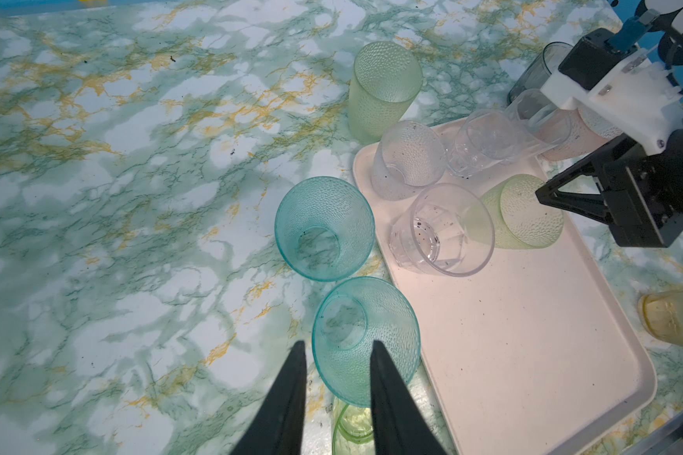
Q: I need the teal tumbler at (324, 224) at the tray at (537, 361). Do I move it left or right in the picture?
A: Right.
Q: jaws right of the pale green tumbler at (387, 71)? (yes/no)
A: No.
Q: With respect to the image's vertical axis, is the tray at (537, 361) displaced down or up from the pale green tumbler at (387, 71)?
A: Down.
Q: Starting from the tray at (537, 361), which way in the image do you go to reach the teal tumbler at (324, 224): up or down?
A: Up.
